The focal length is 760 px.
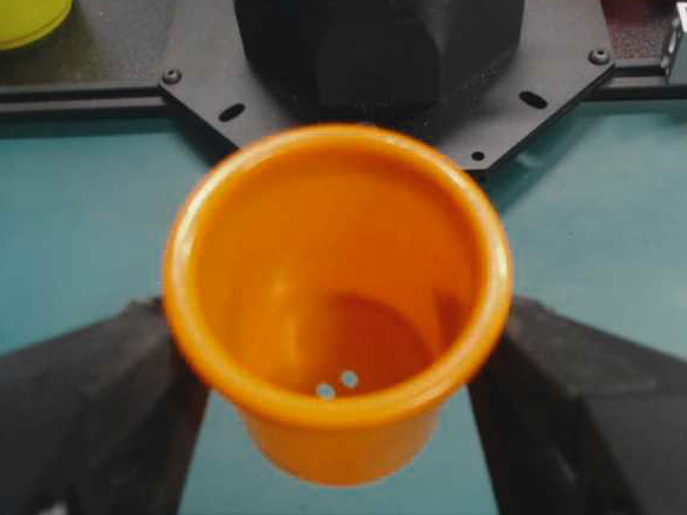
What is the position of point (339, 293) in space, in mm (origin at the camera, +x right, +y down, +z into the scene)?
(-1, 7, 157)

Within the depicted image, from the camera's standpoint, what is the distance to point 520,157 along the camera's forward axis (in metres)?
0.27

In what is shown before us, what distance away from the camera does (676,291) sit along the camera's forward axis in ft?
0.78

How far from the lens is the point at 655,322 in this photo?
0.759 ft

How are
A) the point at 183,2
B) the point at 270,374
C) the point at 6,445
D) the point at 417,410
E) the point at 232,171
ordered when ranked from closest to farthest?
the point at 6,445, the point at 417,410, the point at 232,171, the point at 270,374, the point at 183,2

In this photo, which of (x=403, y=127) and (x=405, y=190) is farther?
(x=403, y=127)

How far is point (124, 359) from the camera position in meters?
0.10

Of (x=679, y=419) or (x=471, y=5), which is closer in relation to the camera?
(x=679, y=419)

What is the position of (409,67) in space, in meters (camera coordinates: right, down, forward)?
(0.022, -0.064, 0.254)

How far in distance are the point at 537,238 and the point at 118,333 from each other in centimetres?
17.4

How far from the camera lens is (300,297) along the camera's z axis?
15.6 cm

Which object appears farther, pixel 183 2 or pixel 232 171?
pixel 183 2

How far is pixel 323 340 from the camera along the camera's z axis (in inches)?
6.29

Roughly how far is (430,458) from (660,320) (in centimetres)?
8.3

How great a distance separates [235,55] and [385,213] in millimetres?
170

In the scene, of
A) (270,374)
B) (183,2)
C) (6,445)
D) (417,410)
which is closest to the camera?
(6,445)

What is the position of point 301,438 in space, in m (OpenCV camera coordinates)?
(-0.006, 0.026, 0.110)

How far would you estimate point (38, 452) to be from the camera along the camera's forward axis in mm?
75

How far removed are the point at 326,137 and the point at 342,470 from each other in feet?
0.19

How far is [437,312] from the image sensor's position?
5.64 inches

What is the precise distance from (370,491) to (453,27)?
0.15 m

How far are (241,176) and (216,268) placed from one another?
16 mm

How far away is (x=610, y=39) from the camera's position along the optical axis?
294mm
